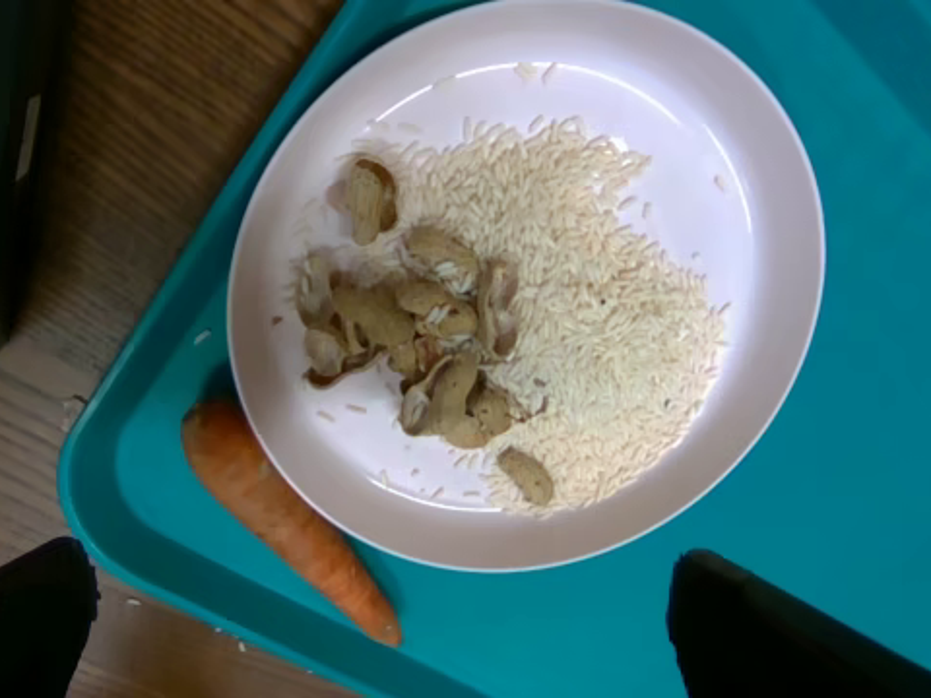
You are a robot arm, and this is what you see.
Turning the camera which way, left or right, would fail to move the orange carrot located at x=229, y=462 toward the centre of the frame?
Right.

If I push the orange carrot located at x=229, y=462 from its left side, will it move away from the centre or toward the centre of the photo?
Toward the centre.

